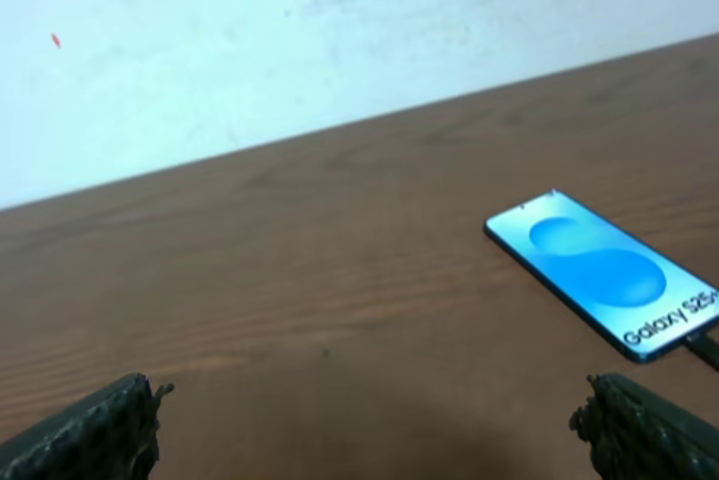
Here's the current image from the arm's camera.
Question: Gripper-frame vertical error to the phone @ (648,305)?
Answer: 8.9cm down

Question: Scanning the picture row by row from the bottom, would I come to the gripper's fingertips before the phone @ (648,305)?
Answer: yes

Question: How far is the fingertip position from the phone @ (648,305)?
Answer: 24.8cm

